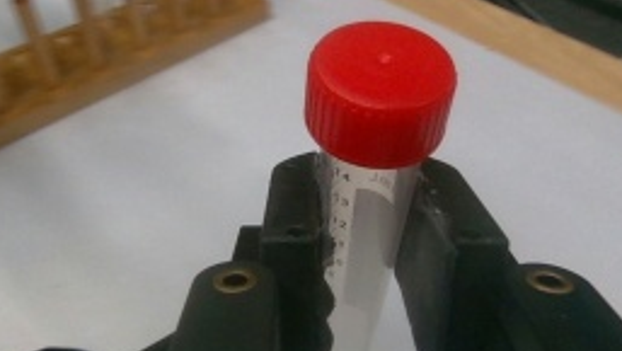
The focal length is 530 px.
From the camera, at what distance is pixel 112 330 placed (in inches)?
8.86

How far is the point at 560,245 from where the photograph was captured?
0.868 feet

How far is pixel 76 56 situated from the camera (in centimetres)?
33.1

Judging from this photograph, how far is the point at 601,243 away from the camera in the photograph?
0.266 meters

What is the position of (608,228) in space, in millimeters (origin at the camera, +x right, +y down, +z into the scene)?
(155, 28, 273)

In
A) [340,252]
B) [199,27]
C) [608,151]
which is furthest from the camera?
[199,27]

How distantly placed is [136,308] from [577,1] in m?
1.856

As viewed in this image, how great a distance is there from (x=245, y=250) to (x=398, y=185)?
0.029 m

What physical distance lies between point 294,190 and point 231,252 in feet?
0.577

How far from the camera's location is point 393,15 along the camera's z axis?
0.409 metres

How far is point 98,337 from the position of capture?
223 mm

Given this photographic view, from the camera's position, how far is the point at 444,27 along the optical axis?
0.399m

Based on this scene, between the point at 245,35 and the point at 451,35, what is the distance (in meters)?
0.153

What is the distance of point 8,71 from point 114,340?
193 millimetres

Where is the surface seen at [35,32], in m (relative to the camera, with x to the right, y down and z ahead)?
(-0.149, -0.077, 0.282)

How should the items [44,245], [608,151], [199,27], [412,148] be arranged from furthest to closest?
1. [199,27]
2. [608,151]
3. [44,245]
4. [412,148]

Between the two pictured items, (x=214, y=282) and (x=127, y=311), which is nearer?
(x=214, y=282)

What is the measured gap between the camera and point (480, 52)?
379 millimetres

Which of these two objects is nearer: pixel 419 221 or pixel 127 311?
pixel 419 221

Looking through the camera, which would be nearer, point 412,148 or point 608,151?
point 412,148

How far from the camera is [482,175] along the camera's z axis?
29.5 cm

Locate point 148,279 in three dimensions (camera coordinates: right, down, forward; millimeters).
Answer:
(-75, 48, 242)

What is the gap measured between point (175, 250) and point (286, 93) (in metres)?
0.133
